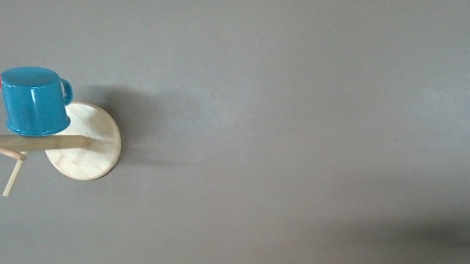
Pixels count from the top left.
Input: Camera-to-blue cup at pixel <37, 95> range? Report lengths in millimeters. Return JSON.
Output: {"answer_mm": 440}
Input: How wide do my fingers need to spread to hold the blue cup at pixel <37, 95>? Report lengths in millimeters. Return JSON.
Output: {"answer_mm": 89}
